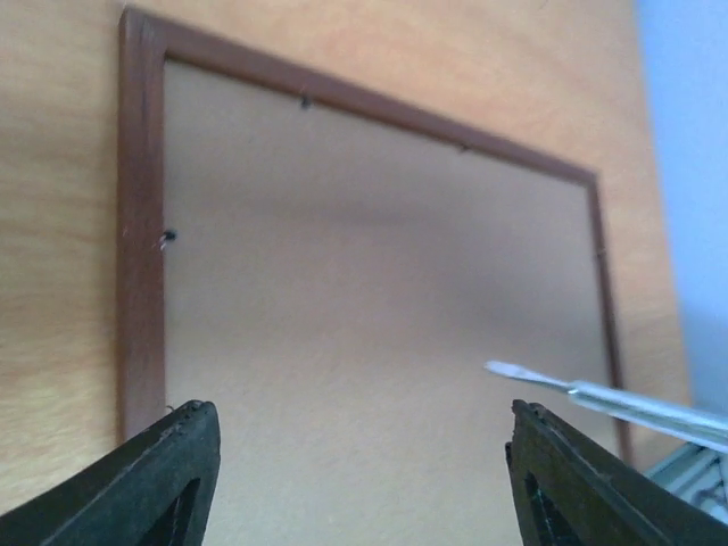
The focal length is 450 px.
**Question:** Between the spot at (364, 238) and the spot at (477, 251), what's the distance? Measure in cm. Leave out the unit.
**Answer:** 10

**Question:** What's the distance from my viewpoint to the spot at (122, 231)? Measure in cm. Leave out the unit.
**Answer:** 18

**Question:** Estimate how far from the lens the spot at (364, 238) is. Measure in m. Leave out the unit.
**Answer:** 0.26

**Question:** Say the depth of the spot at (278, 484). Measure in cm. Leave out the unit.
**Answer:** 21

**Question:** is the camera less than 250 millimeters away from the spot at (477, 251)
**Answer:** No.

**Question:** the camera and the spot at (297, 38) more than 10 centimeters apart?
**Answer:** Yes.

